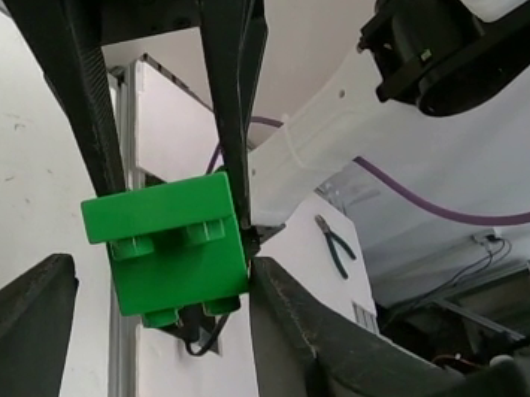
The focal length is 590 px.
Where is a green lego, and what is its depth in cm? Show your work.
Pixel: (172, 238)
Endpoints: (110, 266), (239, 239)
Size in the image = √((239 - 110)² + (266 - 239)²) = 132 px
Real size ≈ 3.0 cm
Distance from the camera = focal length · real size / size in the image = 590 · 3.0 / 132 = 13.4 cm
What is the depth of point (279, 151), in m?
0.507
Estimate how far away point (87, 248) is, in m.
0.588
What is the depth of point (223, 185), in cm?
12.4
